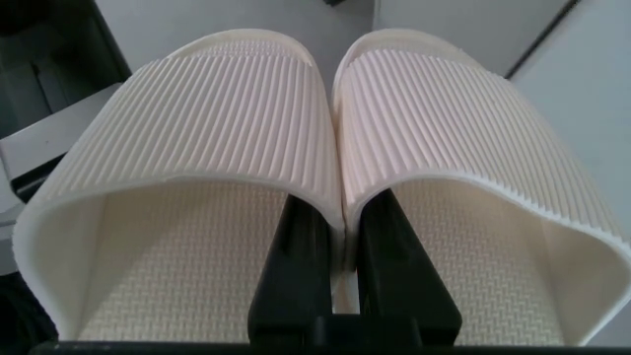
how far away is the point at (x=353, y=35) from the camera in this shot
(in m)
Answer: 0.843 m
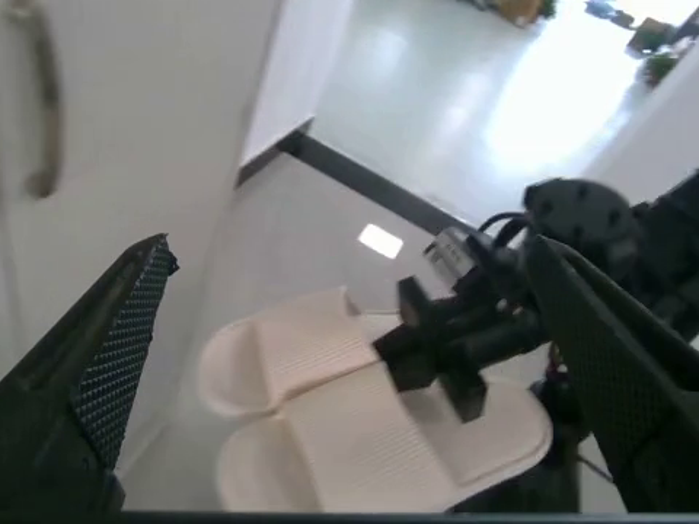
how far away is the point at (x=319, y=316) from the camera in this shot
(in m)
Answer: 0.362 m
